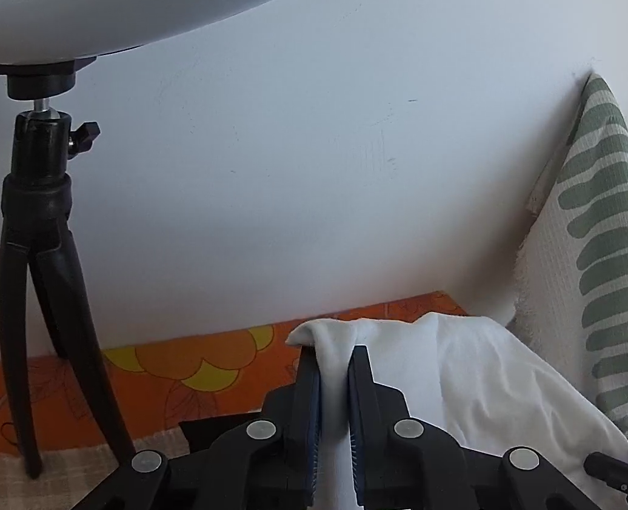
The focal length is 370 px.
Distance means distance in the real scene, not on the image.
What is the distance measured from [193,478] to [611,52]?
27.84 inches

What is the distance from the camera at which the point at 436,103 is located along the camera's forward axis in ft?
0.94

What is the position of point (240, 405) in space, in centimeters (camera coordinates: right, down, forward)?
(-5.9, 11.9, 27.5)

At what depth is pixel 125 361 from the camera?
0.26 meters

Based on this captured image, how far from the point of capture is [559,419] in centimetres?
18.1

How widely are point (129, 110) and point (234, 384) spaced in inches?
8.68

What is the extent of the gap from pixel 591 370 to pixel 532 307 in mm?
140

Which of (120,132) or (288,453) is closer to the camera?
(288,453)

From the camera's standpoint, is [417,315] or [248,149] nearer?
[248,149]

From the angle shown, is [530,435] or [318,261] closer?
[530,435]

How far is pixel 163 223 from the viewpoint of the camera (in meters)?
0.23

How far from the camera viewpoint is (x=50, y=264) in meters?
0.12

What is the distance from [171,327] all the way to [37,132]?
0.709ft

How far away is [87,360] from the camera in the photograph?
148mm

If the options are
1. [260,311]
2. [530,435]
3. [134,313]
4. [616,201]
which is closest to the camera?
[530,435]

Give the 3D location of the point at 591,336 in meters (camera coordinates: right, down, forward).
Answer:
(0.399, 0.117, 0.418)

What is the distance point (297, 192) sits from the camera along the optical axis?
0.901ft

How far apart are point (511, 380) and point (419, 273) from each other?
10.53 inches

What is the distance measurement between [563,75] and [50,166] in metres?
0.52

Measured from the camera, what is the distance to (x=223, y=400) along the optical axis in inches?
10.74

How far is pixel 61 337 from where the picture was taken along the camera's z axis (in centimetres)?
13.8

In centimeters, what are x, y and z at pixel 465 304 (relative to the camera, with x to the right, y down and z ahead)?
(26.6, 8.8, 61.4)

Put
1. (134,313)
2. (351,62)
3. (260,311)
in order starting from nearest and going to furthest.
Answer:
1. (351,62)
2. (134,313)
3. (260,311)
